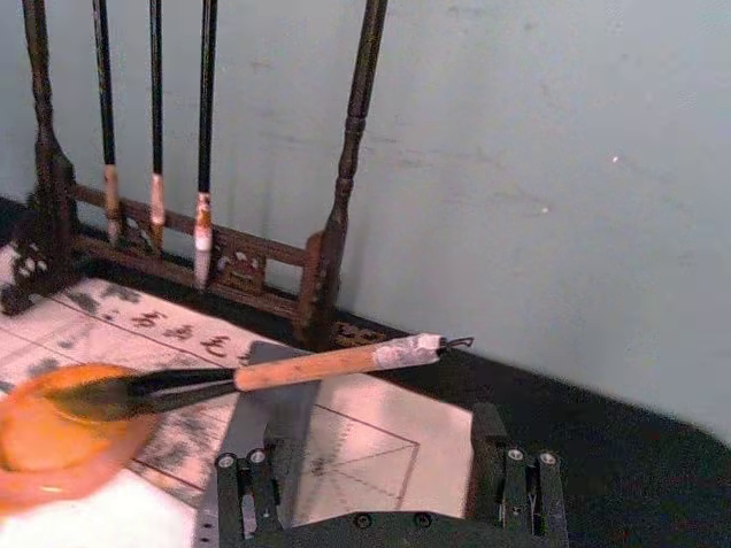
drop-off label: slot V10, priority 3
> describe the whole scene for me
Three brushes with black handles hang from a dark carved rack in front of a pale blue-grey wall. In front of it, a big dark-bristled brush with a wooden handle rests with its tip over an orange dish, on a white sheet with printed lines and Chinese characters. The black jaws of a gripper show at the bottom edge.
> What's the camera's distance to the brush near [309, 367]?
Its depth is about 23.5 cm.
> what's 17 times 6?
102
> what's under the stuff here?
A practice sheet on a dark surface
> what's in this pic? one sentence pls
A robot gripper's view of a calligraphy setup, with a large brush lying across an orange dish and more brushes hanging from a dark wooden rack.
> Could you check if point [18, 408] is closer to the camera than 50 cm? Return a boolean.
true
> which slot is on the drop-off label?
The label says slot V10.
